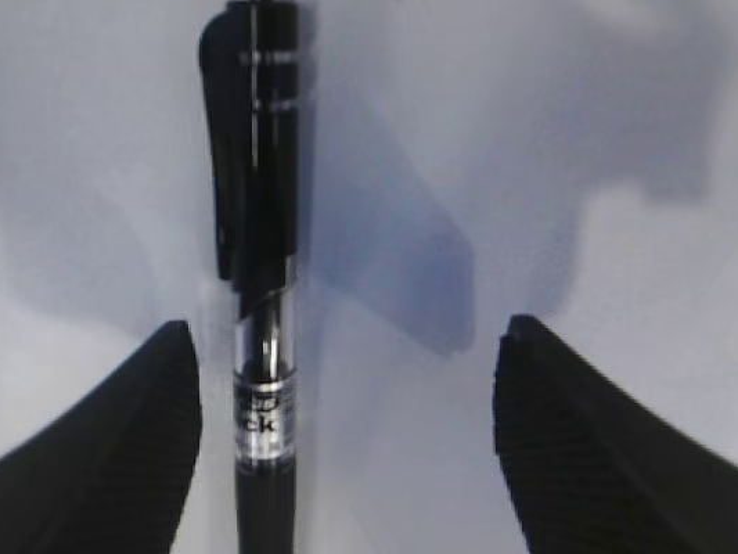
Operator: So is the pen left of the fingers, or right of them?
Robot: It's left for the pen.
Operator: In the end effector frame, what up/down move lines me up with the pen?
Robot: I'd say 0.7 inches up.
